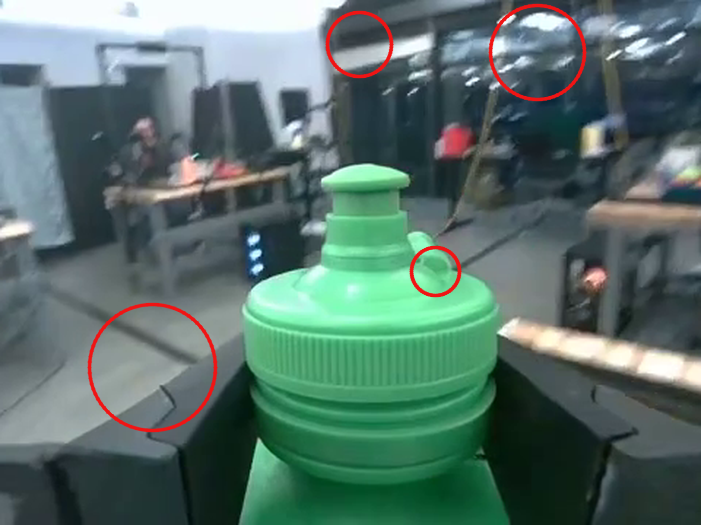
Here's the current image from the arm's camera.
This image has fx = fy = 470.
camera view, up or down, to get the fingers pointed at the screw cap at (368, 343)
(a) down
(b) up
b

